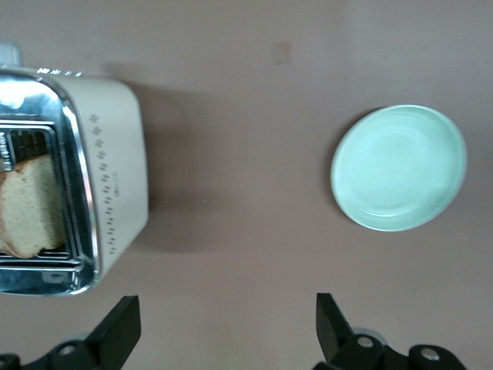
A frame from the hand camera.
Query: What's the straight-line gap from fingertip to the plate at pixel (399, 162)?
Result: Looks like 40.1cm.
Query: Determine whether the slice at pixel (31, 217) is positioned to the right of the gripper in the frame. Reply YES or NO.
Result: NO
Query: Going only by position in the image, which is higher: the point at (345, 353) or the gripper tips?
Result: The gripper tips are higher in the image.
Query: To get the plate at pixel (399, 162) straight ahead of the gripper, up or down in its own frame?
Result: Move the gripper up.
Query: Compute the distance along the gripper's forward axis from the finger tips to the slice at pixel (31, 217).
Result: It's 14.3cm.
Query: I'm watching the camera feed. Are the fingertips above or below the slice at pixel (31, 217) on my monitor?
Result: In the picture, the fingertips are below the slice at pixel (31, 217).
